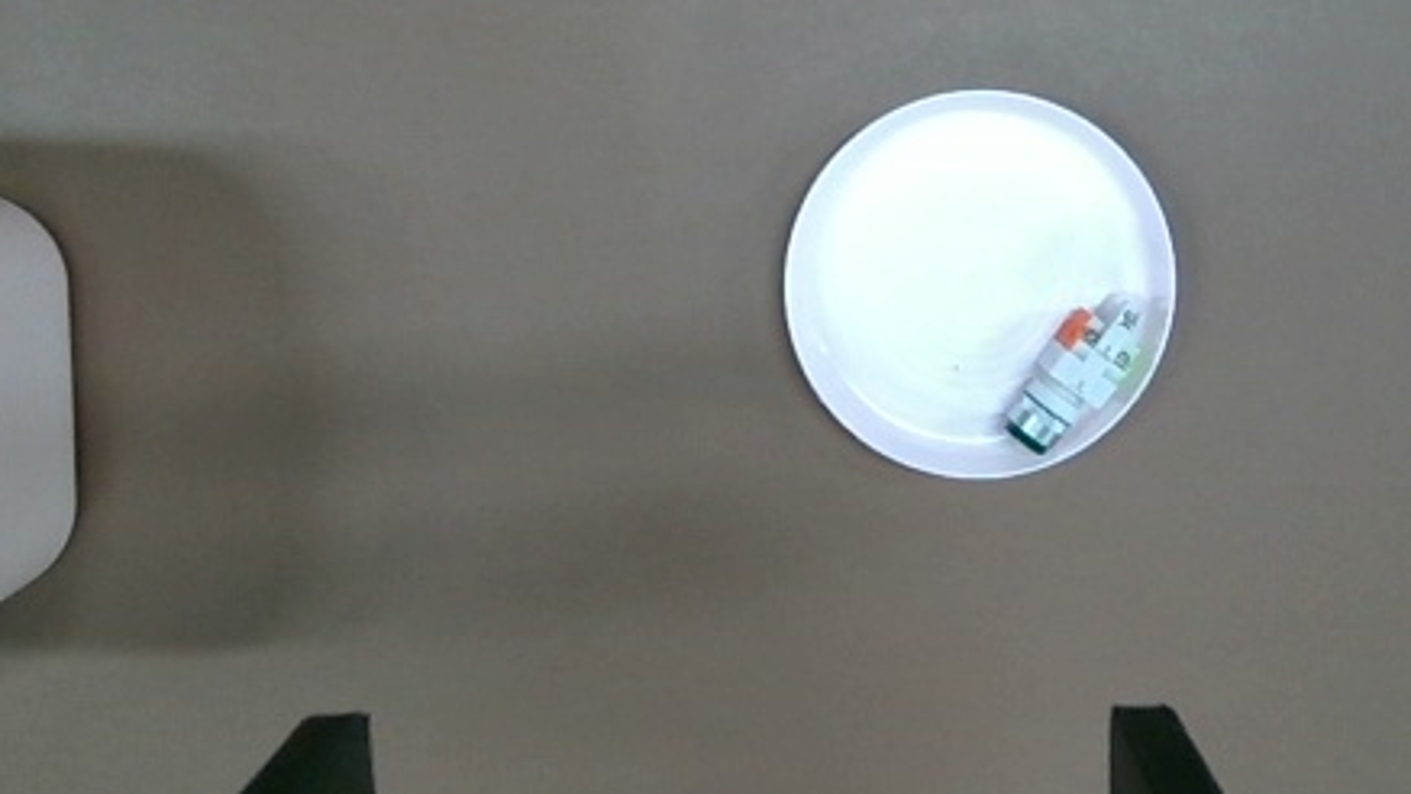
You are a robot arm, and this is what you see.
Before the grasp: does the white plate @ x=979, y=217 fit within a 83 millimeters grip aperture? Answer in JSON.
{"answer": false}

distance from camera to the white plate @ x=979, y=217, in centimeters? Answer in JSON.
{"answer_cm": 60.1}

